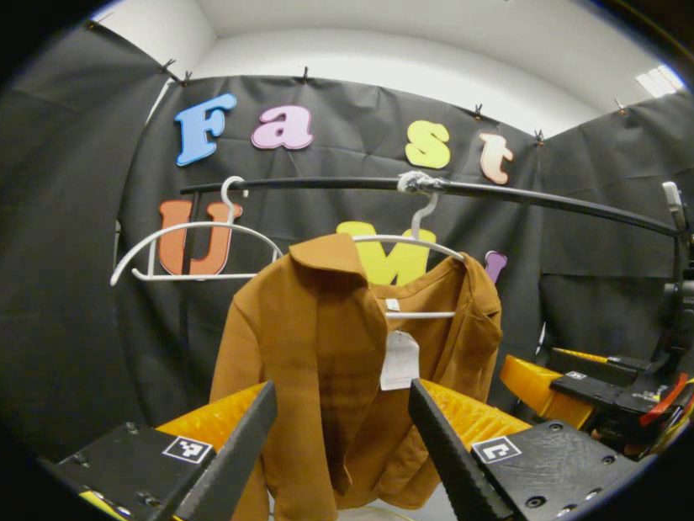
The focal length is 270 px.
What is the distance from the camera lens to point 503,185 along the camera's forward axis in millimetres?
910

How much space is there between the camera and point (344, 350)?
0.824 ft

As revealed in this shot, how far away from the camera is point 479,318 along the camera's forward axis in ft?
0.984

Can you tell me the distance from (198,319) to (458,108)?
4.633ft

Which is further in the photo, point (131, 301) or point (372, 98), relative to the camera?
point (372, 98)

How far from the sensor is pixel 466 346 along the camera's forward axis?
0.309 metres

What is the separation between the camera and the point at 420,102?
0.917 metres

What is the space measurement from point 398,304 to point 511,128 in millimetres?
1185

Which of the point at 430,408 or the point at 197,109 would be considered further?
the point at 197,109

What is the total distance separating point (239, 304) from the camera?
232 millimetres

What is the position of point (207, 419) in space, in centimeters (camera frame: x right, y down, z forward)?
(-6.1, 7.7, 8.5)

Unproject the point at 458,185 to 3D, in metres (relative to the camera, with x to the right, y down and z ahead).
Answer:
(0.130, -0.100, 0.283)

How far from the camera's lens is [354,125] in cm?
90.3

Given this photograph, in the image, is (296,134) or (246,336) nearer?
(246,336)

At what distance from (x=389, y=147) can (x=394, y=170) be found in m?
0.109

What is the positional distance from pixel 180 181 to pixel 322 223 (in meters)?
0.566

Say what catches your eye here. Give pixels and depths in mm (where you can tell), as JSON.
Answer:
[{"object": "black rail", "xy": [526, 199], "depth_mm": 253}, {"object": "brown jacket", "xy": [324, 364], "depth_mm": 253}, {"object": "empty white hanger", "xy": [193, 249]}]

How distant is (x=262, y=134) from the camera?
0.862 metres
